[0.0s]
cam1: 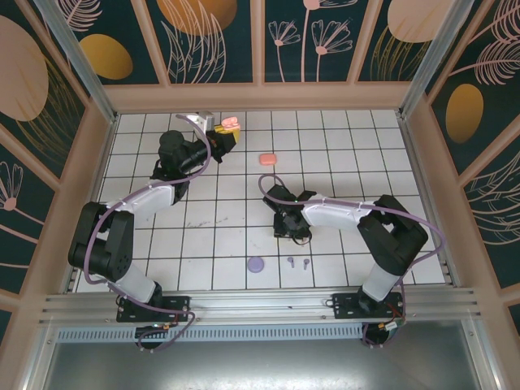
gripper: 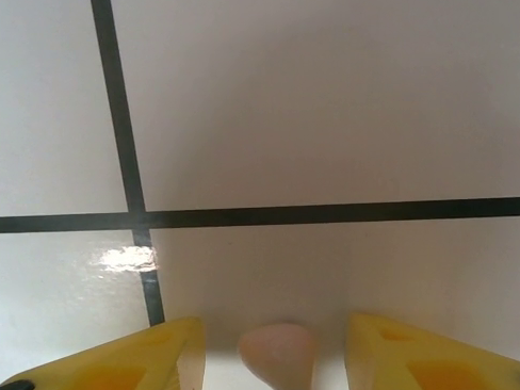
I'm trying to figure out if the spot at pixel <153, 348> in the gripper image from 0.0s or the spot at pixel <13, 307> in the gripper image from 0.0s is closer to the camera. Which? the spot at pixel <153, 348> in the gripper image from 0.0s
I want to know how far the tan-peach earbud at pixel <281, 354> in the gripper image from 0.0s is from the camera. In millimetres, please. about 92 mm
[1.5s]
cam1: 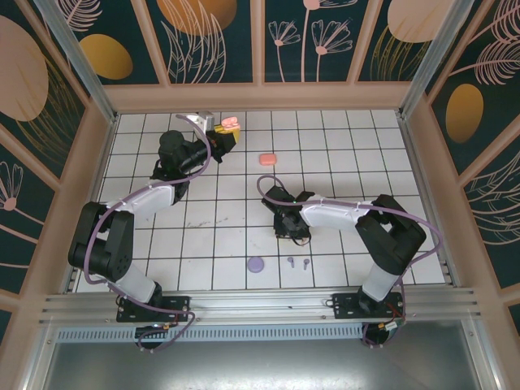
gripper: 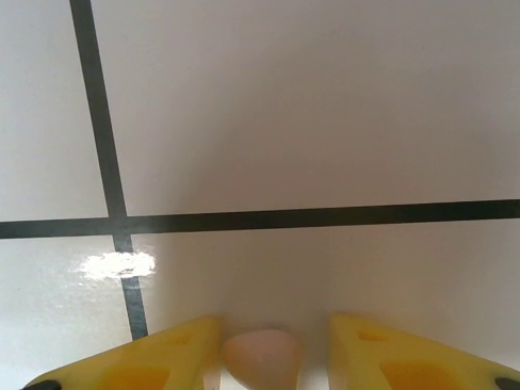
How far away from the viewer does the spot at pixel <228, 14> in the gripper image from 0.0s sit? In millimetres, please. about 75 mm
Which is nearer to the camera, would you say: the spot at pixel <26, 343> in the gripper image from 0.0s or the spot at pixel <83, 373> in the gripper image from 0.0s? the spot at pixel <83, 373> in the gripper image from 0.0s
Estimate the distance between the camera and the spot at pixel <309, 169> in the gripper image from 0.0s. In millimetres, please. about 83 mm
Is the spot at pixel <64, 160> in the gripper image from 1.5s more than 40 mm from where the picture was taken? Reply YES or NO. YES
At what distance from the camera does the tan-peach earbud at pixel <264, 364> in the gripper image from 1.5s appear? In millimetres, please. about 89 mm
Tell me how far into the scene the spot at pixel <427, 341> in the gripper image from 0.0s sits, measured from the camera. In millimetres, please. about 75 mm
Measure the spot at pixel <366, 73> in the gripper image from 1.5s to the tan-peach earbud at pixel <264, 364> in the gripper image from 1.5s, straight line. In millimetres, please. about 62 mm
